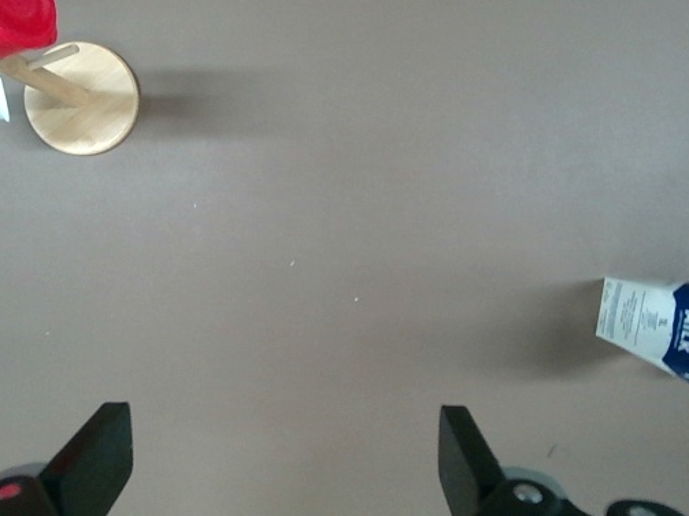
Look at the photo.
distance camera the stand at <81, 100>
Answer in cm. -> 56.1 cm
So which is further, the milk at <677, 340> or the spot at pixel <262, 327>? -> the spot at pixel <262, 327>
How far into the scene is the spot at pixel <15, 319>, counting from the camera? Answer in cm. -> 60.2 cm
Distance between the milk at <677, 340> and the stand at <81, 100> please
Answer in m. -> 0.662 m
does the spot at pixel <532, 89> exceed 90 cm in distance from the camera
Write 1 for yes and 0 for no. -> 0
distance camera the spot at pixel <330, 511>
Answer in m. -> 0.650 m
